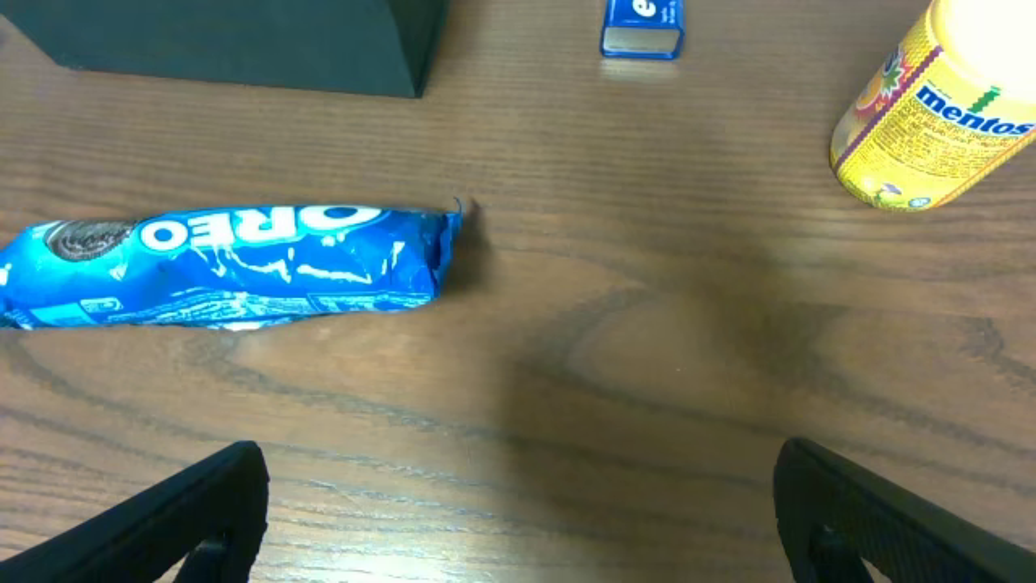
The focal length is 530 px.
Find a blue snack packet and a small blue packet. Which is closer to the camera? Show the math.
Blue snack packet: at (243, 268), depth ~ 18.3 cm
Small blue packet: at (641, 34), depth ~ 25.1 cm
Compare the depths: 18.3 < 25.1
Closer: blue snack packet
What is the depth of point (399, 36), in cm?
22.1
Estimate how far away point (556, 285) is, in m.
0.221
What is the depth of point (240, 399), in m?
0.209
